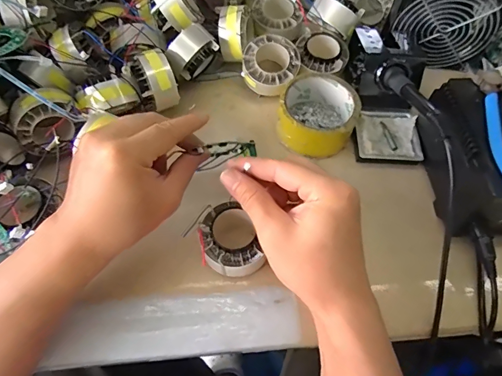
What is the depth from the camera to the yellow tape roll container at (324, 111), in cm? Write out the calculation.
Opposite edges: (319, 74), (319, 158)
Actual span across the line of sight ≈ 9.5 cm
Apparent span = 158 - 74 = 84 px
Focal length ≈ 380 px
Depth = focal length * actual span / apparent span = 380 * 9.5 / 84 = 43.0 cm
